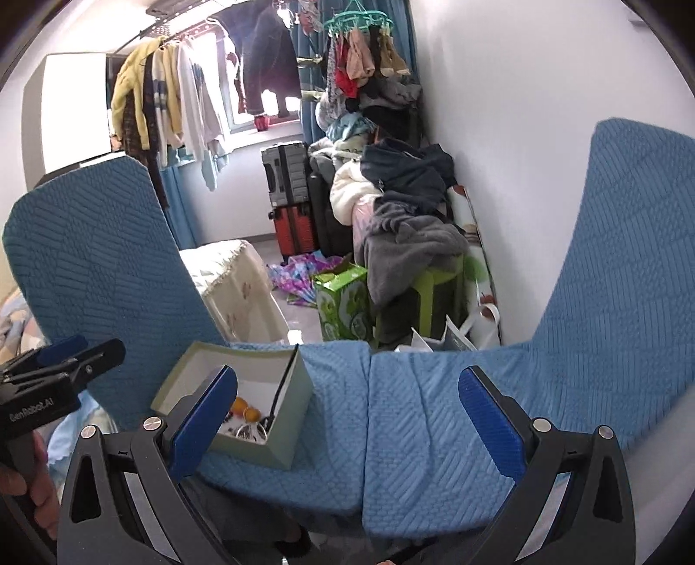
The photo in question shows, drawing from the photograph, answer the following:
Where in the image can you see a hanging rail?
(150, 28)

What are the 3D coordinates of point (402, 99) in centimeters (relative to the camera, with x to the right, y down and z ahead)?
(31.3, -104.0, 116.9)

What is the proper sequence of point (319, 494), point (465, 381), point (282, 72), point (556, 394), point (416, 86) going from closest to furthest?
point (465, 381)
point (319, 494)
point (556, 394)
point (282, 72)
point (416, 86)

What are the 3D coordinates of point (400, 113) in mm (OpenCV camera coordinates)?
(312, -985, 1236)

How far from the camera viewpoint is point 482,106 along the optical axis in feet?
2.110

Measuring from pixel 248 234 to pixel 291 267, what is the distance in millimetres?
1032

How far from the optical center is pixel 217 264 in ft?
2.370

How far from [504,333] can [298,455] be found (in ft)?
2.336

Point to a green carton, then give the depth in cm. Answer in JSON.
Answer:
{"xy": [343, 299], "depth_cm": 92.4}

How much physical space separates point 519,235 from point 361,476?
69.4 cm

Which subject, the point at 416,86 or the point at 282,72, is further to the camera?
the point at 416,86

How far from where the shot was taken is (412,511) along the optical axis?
0.261 metres

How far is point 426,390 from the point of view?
0.441 m

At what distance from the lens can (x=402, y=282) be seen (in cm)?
75.9

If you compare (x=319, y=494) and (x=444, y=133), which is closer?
(x=319, y=494)

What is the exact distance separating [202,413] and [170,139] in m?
1.566

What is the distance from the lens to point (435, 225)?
0.776 m

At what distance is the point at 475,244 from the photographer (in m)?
0.857

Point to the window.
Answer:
[271, 102]

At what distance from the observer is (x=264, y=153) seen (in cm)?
138.9
